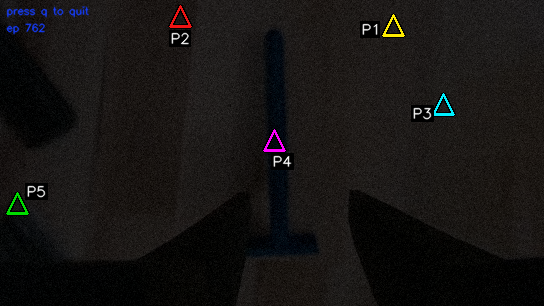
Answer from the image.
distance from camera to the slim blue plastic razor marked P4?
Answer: Close to 13 cm.
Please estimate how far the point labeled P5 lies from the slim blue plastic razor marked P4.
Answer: About 13 cm apart.
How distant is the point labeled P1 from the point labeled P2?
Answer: It comes to 11 cm.
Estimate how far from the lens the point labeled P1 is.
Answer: Somewhere near 15 cm.
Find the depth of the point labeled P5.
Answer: Roughly 13 cm.
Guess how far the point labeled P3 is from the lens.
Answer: I'd say 15 cm.
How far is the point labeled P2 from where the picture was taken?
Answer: Maybe 14 cm.
